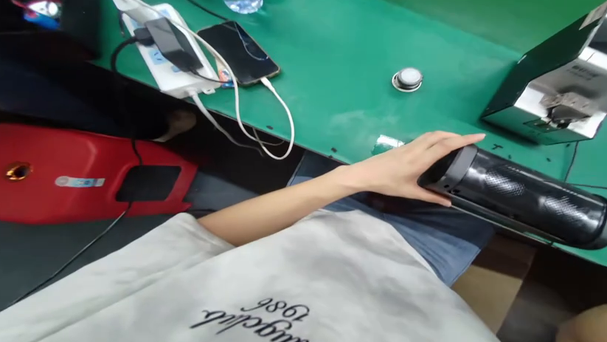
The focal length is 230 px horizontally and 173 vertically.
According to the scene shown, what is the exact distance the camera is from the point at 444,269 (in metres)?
0.47

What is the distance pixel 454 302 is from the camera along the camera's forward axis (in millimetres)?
294

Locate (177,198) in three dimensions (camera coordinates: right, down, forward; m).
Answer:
(-0.505, 0.142, 1.112)

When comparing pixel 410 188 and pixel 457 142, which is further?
pixel 410 188

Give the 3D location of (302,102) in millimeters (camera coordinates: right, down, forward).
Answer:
(0, -152, 382)

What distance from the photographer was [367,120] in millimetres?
360

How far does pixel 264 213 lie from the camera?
35.9 centimetres

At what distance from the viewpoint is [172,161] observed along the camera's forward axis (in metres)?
1.03

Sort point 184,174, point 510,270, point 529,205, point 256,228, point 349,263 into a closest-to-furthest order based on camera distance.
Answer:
1. point 529,205
2. point 349,263
3. point 256,228
4. point 510,270
5. point 184,174

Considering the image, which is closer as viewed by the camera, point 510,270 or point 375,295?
point 375,295

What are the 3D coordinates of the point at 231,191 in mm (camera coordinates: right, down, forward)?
(-307, 116, 1149)

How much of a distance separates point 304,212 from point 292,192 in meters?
0.04

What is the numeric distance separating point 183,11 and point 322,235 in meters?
0.55

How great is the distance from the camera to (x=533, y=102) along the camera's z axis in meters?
0.25

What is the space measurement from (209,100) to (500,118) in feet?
1.54

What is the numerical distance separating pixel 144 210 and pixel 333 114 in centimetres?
91.7

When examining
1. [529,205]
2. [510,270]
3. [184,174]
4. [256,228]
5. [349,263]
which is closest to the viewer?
[529,205]

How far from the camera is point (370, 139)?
359 millimetres

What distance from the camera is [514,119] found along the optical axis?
28.6 cm

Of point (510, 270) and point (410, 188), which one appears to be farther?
point (510, 270)

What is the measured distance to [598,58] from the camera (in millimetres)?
181

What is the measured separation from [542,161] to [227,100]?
0.54m

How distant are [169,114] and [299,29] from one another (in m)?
0.89
